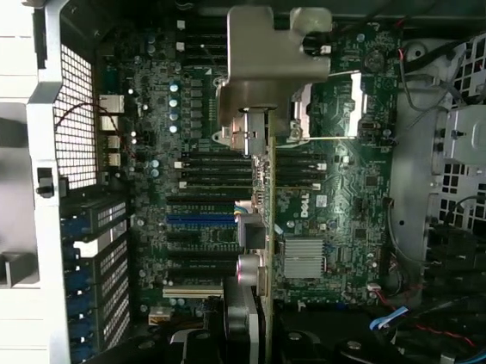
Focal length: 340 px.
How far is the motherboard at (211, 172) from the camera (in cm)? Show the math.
True size: about 29.9 cm
Edge pixels: (113, 172), (390, 174)
Apparent size = sqrt((390 - 113)^2 + (174 - 172)^2) = 277 px
Distance from the camera = focal length * true size / apparent size = 340 * 29.9 / 277 = 36.7 cm
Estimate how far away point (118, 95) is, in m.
0.35
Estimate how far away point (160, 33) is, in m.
0.34
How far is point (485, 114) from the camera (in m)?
0.28
